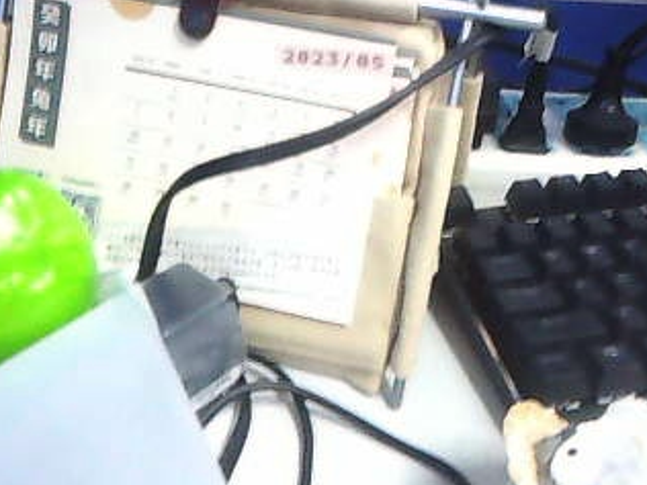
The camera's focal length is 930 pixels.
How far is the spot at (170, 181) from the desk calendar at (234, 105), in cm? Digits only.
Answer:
4.1
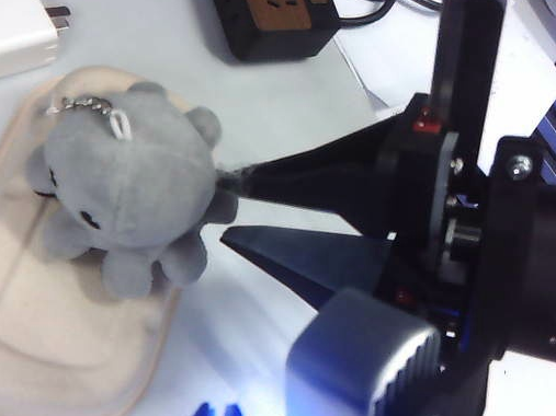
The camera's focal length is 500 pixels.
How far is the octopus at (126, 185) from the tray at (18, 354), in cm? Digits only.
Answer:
8.3
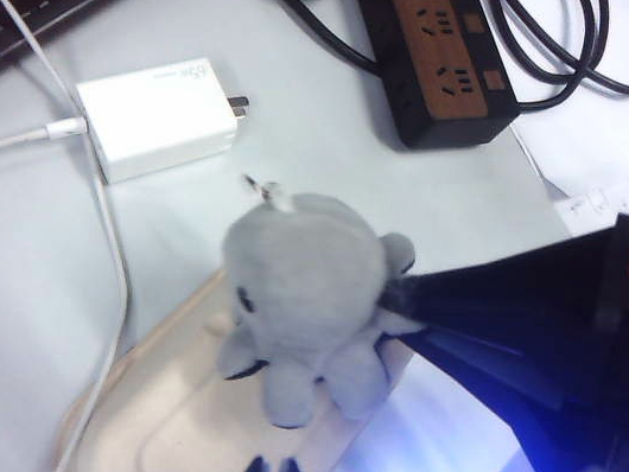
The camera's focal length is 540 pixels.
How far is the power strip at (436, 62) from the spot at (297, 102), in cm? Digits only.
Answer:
8.7
